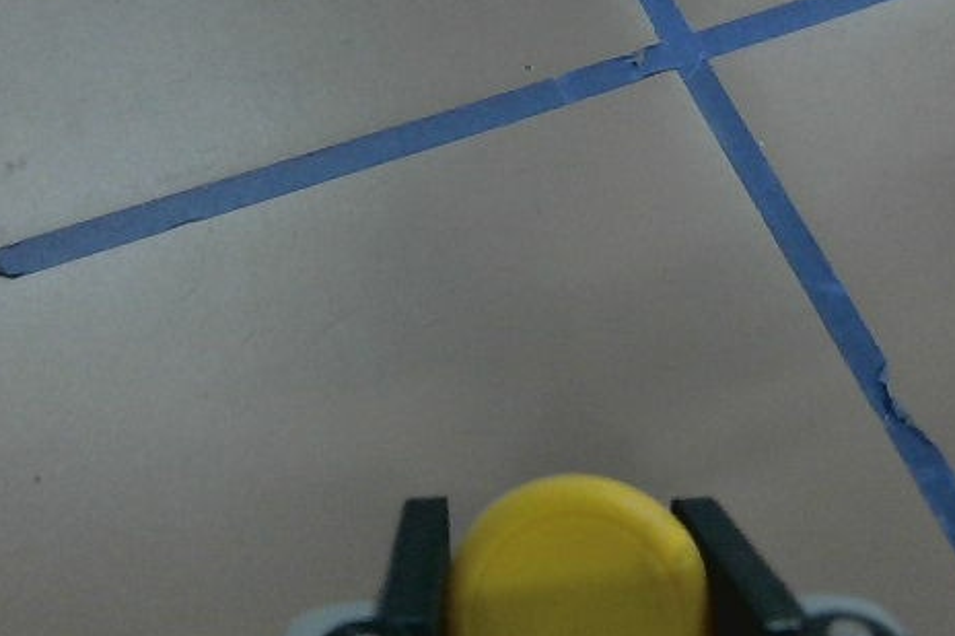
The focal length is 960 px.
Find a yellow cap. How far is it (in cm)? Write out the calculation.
Location: (577, 604)
Edge pixels: (449, 591), (706, 591)
Size in the image = 706 - 449 = 257 px
Real size ≈ 3.7 cm
Depth = focal length · real size / size in the image = 960 · 3.7 / 257 = 13.8 cm
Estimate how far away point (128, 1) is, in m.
0.286
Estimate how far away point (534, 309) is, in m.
0.246
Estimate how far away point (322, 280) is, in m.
0.248
